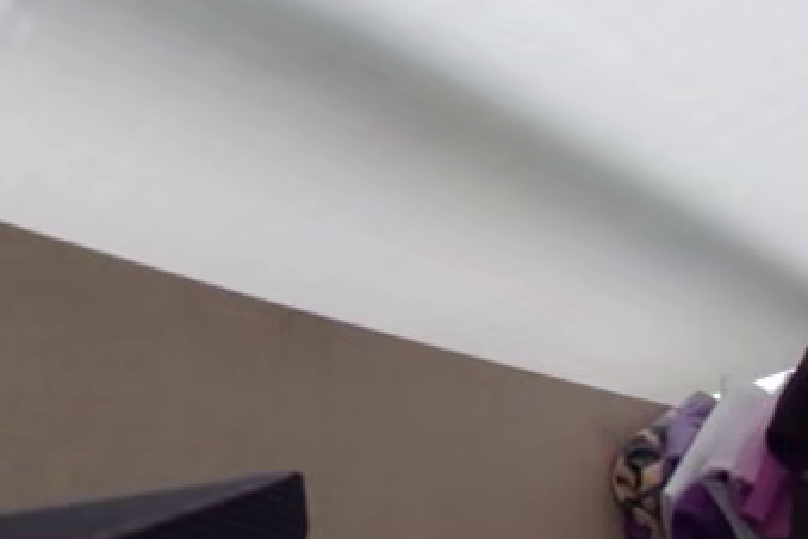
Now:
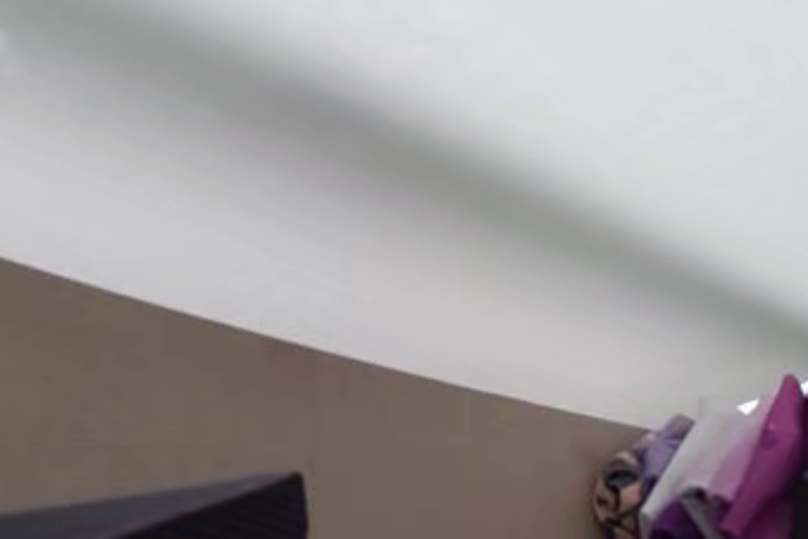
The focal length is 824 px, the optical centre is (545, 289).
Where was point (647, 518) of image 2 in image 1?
[668, 499]
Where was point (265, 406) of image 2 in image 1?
[275, 380]
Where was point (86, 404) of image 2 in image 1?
[89, 377]
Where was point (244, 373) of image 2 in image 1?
[254, 345]
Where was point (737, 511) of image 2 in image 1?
[759, 494]
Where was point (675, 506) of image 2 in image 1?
[697, 488]
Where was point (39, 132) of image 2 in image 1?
[43, 95]
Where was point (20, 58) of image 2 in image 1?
[23, 17]
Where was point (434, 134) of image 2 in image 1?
[455, 99]
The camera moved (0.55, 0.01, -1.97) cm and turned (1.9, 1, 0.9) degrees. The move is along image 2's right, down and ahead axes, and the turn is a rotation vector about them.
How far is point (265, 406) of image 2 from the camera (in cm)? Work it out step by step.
Match in image 1: (275, 380)
Lens distortion: too large to triangulate
Depth ≈ 49.9 cm
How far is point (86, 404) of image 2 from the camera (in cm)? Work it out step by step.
Match in image 1: (89, 377)
Lens distortion: too large to triangulate
Depth ≈ 40.4 cm
